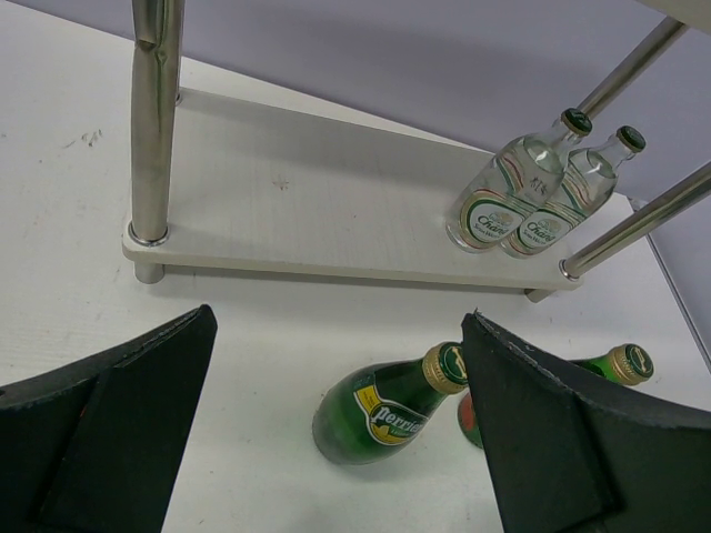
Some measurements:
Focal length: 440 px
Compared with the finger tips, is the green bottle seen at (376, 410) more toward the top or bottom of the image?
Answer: bottom
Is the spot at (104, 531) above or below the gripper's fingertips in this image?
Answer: below
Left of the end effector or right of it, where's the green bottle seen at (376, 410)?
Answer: right
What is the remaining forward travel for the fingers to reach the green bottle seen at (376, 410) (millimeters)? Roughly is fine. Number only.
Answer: 29
